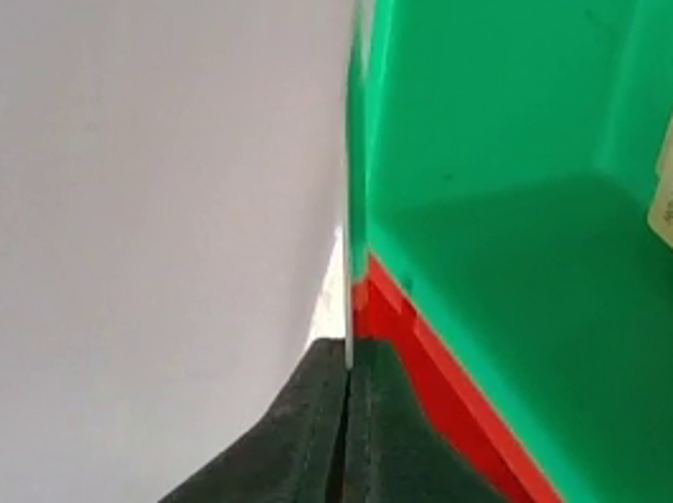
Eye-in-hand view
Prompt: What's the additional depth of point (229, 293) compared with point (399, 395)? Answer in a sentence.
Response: Behind point (399, 395), at a greater camera distance, sits point (229, 293), by 41 cm.

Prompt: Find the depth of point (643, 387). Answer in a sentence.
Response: By my estimate, point (643, 387) is 22 cm from the camera.

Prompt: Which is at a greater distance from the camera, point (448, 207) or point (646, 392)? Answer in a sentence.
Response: Checking point (448, 207) against point (646, 392), the farther from the camera turns out to be point (448, 207).

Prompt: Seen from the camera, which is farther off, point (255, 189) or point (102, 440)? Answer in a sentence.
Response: Comparing how far point (255, 189) and point (102, 440) are from the camera, the farther is point (102, 440).

